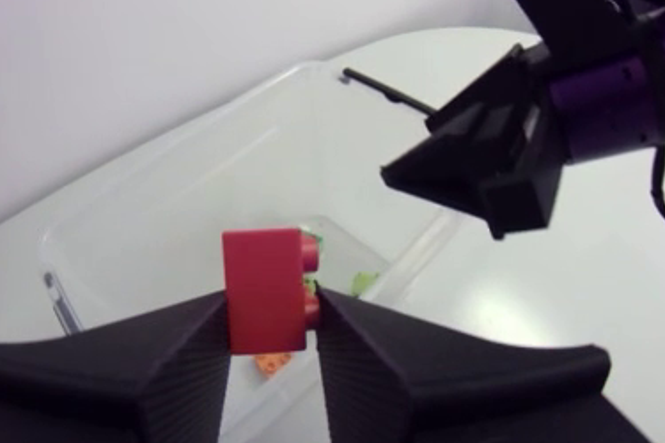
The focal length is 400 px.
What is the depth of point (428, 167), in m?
0.171
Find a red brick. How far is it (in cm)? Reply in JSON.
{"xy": [265, 291], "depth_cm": 10.0}
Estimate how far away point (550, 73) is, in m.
0.129
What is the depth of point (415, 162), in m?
0.175
